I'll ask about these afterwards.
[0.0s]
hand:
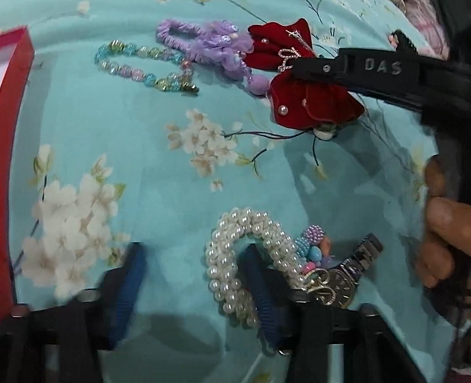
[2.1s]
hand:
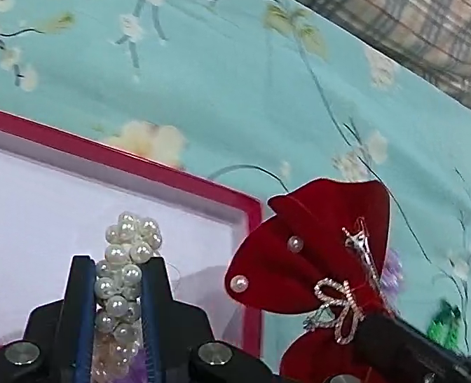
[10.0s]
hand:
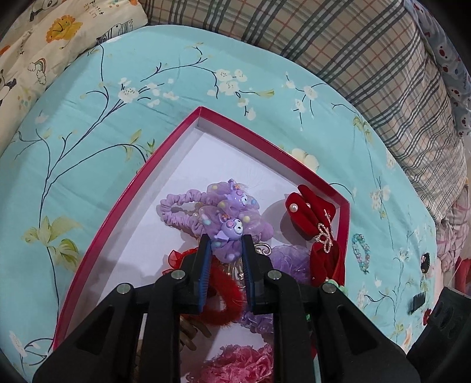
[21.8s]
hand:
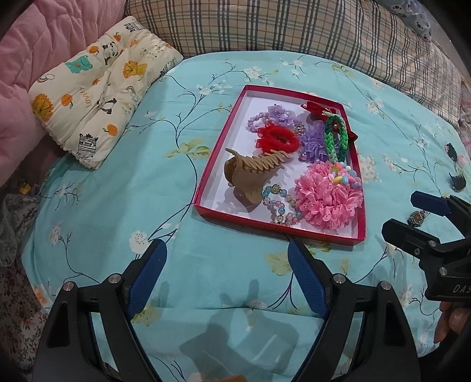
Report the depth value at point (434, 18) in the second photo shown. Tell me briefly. Estimated at 467 mm.
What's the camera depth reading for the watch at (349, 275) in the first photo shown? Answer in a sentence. It's roughly 140 mm from the lens.
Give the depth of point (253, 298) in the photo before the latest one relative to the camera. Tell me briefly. 67 mm.
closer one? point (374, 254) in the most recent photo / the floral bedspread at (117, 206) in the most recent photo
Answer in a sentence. I'd say point (374, 254) in the most recent photo.
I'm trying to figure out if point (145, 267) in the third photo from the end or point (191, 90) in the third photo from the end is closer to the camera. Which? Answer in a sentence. It looks like point (145, 267) in the third photo from the end is nearer.
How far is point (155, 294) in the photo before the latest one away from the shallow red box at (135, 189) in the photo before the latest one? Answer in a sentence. They're about 87 mm apart.
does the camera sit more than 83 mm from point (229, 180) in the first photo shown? yes
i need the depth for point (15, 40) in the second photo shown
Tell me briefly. 236 mm.
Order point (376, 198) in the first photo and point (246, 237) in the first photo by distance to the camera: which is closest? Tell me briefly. point (246, 237) in the first photo
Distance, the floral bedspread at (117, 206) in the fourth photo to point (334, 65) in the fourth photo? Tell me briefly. Roughly 603 mm.
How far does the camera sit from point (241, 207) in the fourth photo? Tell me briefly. 226 mm, roughly.
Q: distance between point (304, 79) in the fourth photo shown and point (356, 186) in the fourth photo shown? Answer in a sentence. They're about 314 mm apart.
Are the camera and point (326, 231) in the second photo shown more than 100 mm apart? yes
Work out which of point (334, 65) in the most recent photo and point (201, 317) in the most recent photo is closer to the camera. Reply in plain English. Point (201, 317) in the most recent photo, by the look of it.
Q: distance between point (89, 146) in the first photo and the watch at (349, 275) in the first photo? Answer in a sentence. It comes to 173 mm.
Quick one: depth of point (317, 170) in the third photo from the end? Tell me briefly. About 351 mm.
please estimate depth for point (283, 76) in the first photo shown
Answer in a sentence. I'd estimate 176 mm.
